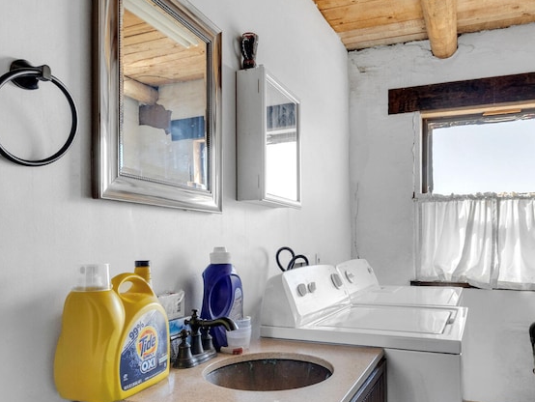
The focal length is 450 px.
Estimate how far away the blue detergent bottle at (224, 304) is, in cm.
142.1
